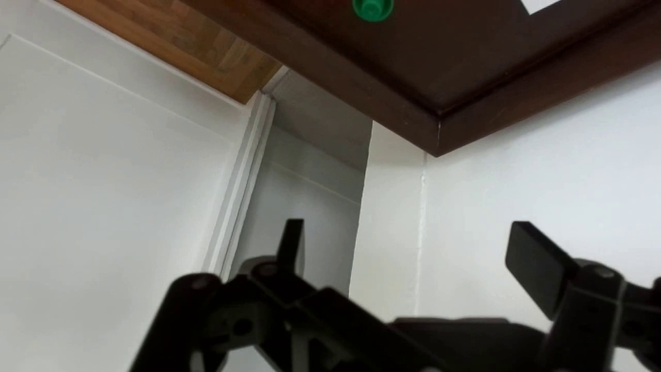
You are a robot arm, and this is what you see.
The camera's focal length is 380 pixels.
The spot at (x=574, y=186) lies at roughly 337 mm from the camera.
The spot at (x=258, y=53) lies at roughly 1387 mm from the camera.
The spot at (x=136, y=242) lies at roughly 1184 mm from the camera.
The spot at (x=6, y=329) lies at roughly 919 mm from the camera.
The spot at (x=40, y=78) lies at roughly 1216 mm from the camera.
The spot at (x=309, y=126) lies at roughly 1772 mm from the camera.
